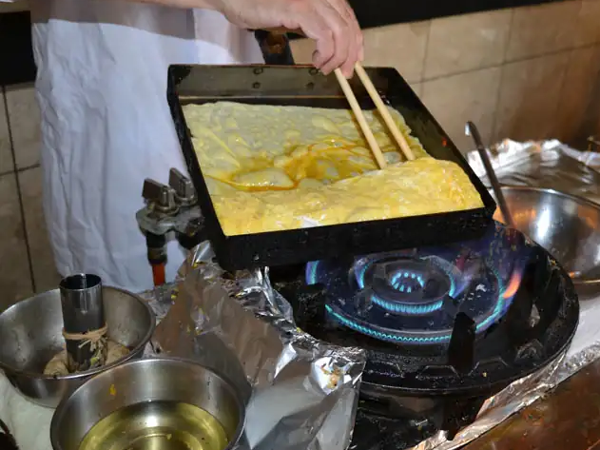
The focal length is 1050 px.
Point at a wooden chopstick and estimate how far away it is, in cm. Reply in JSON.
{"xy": [360, 119], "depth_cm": 108.0}
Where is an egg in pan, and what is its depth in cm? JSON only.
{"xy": [314, 167], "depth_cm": 106.3}
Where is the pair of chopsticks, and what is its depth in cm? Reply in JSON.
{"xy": [379, 109], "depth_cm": 109.2}
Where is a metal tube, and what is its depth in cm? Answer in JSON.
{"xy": [81, 314], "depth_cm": 92.3}
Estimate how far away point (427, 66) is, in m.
1.62
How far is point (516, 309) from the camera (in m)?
1.00
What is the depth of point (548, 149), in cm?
151.4
